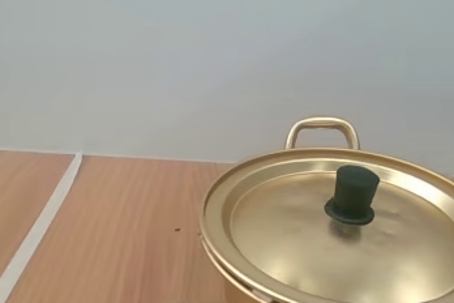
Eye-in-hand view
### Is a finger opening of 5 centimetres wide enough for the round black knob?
Yes.

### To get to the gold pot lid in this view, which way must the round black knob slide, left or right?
left

